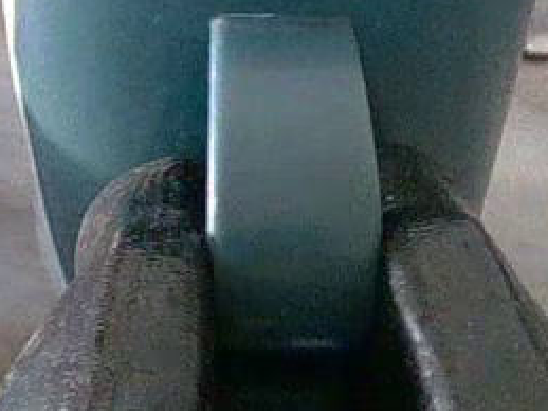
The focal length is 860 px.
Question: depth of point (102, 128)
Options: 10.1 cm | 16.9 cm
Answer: 10.1 cm

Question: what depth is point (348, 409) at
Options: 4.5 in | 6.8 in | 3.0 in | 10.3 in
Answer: 3.0 in

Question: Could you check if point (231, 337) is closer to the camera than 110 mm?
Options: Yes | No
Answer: Yes

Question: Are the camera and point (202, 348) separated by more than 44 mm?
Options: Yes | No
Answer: Yes

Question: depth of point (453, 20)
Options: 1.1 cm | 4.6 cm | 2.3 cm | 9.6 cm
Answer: 9.6 cm

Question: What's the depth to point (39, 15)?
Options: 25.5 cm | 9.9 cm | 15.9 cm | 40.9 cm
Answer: 9.9 cm

